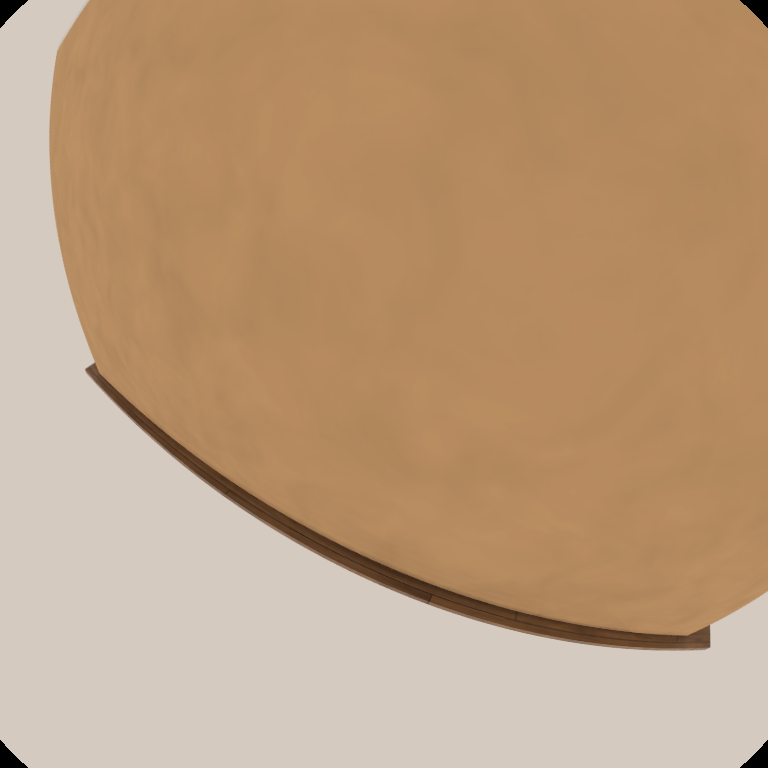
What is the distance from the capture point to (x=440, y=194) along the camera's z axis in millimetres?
457

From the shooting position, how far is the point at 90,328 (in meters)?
1.69

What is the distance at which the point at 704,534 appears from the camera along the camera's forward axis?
0.52 metres

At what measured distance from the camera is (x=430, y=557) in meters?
1.12

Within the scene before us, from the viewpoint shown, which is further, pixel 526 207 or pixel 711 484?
pixel 711 484

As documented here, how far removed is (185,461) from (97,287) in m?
1.22

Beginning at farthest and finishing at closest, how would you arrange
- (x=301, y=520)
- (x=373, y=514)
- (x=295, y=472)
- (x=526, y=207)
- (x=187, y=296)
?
(x=301, y=520) > (x=295, y=472) > (x=373, y=514) > (x=187, y=296) > (x=526, y=207)

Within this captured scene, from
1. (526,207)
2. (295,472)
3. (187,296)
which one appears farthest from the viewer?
(295,472)

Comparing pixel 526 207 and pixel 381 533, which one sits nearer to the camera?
pixel 526 207

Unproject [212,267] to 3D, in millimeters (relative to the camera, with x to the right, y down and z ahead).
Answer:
(-489, -332, 766)

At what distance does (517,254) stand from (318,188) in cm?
39.6

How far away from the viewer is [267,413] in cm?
102.0

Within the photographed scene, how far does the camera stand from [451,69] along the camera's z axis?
1.041ft

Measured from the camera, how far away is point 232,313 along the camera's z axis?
829mm

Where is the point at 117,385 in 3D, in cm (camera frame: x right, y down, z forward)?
(-218.0, 1.2, 193.8)

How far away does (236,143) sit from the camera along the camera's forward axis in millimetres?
526

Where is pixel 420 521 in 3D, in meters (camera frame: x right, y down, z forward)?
(0.123, 0.464, 0.991)

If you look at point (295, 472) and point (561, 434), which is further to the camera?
point (295, 472)

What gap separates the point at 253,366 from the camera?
91.4 cm

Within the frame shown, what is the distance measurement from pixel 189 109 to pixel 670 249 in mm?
1126

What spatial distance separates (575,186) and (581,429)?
47.0 centimetres

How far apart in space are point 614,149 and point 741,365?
0.47 meters

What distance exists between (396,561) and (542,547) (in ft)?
2.25
